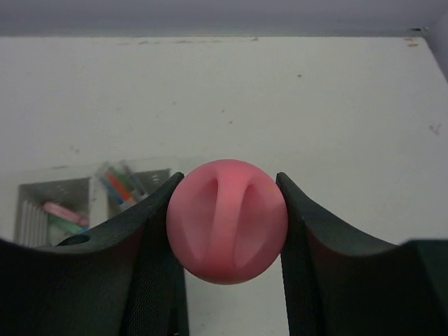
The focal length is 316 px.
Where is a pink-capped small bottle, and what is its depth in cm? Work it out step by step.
Location: (227, 222)
Edges: (227, 159), (227, 284)
Size in the image = 284 − 159 = 125 px
True size ≈ 4.2 cm
Depth = focal length × true size / size in the image = 316 × 4.2 / 125 = 10.6 cm
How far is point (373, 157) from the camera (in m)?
0.61
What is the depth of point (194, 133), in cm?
55.9
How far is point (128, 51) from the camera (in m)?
0.61
